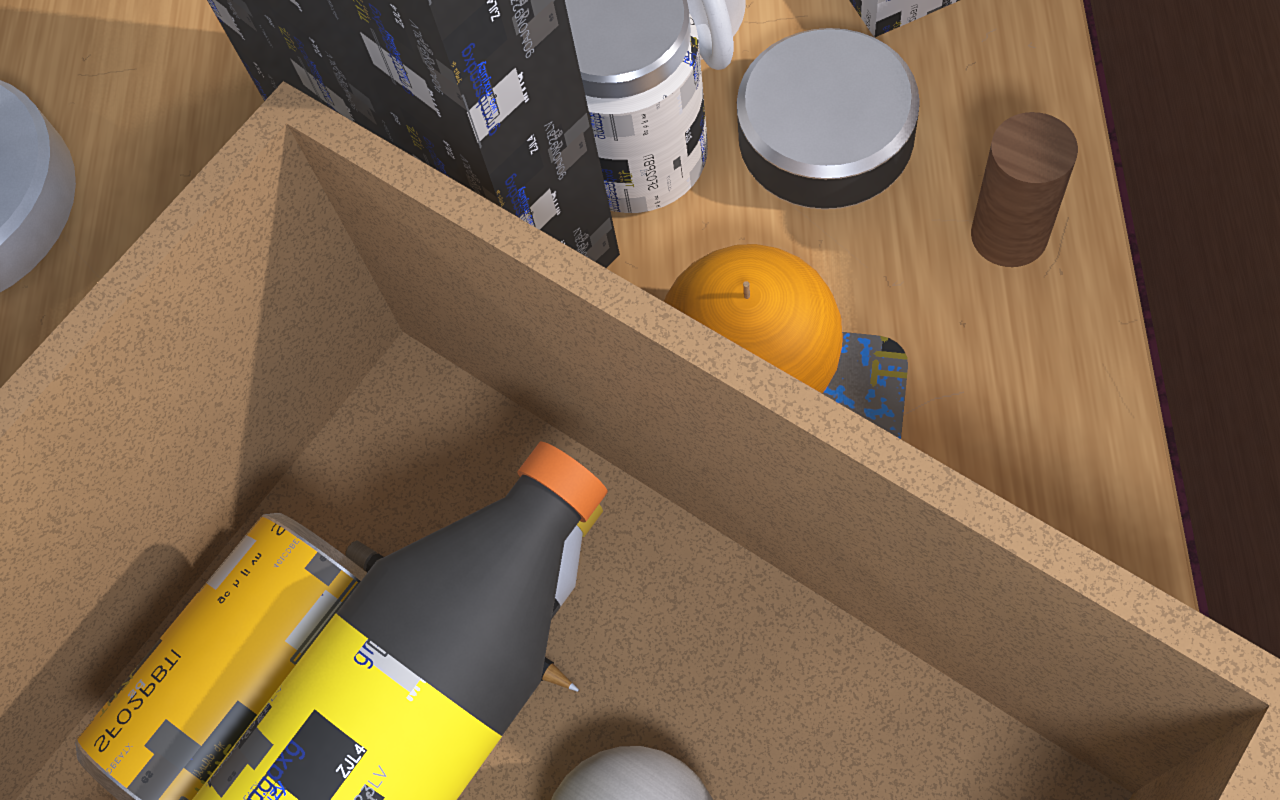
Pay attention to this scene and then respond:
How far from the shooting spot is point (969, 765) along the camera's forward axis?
0.548m

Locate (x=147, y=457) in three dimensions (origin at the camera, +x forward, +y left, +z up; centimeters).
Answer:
(53.4, 19.0, -2.2)

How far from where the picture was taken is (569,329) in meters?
0.495

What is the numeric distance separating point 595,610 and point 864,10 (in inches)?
13.06

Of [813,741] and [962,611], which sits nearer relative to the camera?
[962,611]

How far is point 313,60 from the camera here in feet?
1.921

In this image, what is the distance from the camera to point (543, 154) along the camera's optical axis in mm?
549

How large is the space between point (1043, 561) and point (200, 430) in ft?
1.085

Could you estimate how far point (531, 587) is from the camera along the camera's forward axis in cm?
46.1

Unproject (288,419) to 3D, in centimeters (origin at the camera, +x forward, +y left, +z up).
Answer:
(60.7, 15.4, -0.9)

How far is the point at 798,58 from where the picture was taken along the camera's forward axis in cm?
65.6

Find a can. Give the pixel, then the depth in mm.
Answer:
(217, 664), 481 mm

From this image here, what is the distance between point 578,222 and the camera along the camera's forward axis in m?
0.608

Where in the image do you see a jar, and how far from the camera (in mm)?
(642, 97), 590 mm

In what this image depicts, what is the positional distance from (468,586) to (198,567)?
21.0cm

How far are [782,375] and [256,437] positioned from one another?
10.20 inches

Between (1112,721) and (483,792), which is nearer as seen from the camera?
(1112,721)

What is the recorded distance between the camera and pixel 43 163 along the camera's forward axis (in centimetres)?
67.7

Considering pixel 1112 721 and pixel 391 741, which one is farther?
pixel 1112 721
